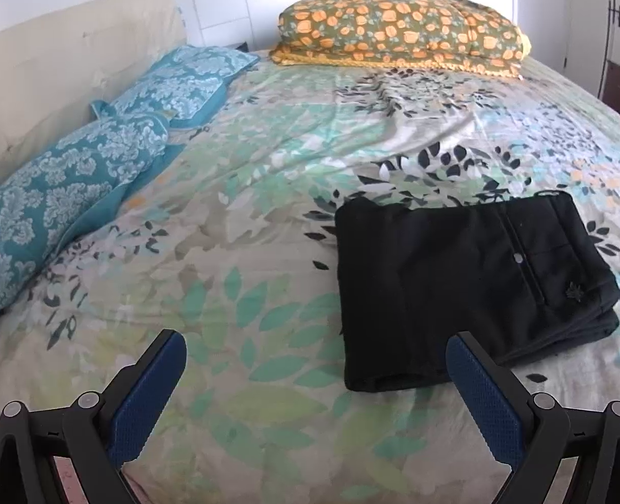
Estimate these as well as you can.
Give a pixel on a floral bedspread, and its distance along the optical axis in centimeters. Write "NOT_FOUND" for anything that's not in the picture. (266, 222), 46.7 cm
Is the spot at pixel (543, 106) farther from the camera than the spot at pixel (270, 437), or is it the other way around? The spot at pixel (543, 106) is further.
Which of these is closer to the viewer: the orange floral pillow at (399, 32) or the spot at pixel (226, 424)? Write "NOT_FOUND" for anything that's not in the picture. The spot at pixel (226, 424), by the look of it.
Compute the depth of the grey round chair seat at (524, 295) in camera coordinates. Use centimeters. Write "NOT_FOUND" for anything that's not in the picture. NOT_FOUND
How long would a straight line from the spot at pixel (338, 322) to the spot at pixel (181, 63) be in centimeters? Best guess: 120.5 cm.
